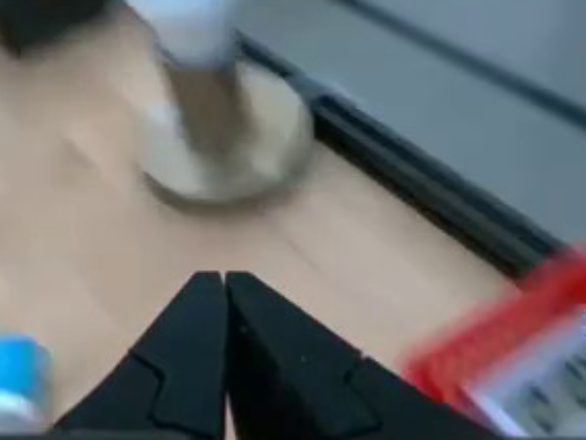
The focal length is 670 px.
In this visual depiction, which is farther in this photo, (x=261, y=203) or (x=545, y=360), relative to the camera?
(x=261, y=203)

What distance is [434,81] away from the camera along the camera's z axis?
180.0 centimetres

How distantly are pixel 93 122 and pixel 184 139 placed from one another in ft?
0.283

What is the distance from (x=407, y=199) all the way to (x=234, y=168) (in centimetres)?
9.2

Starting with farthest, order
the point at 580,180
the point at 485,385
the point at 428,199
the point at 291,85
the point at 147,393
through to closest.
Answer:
the point at 580,180 > the point at 291,85 > the point at 428,199 > the point at 485,385 > the point at 147,393

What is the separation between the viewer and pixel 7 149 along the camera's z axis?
0.395 meters

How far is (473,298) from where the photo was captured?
335 mm

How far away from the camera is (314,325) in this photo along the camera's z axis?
8.6 centimetres

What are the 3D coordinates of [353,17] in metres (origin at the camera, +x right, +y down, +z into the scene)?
(0.170, -0.595, 2.008)

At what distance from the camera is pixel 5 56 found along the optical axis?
46.1cm

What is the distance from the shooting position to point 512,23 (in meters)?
1.968

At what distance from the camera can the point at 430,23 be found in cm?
197.2

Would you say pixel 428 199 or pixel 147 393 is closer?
pixel 147 393

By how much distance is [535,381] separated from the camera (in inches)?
10.23

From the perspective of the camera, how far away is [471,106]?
1.730 metres

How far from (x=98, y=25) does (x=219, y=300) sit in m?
0.442

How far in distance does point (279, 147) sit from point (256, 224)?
0.043 m

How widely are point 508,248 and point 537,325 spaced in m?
0.069

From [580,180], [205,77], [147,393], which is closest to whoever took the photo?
[147,393]

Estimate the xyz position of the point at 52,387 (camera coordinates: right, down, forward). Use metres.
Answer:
(-0.109, 0.077, 0.293)

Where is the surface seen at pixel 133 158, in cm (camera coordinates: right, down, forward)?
(-9.7, -3.7, 39.4)

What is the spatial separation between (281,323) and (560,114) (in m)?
1.761

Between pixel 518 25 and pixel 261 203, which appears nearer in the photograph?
pixel 261 203
